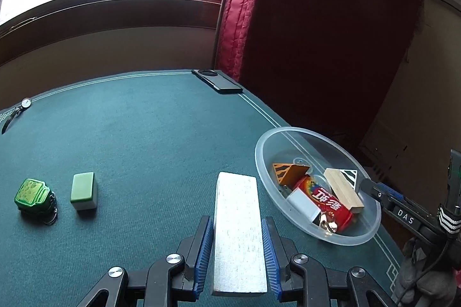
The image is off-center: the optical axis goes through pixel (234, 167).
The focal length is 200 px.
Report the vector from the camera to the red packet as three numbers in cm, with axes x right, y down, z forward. 11.8, 4.1, 23.6
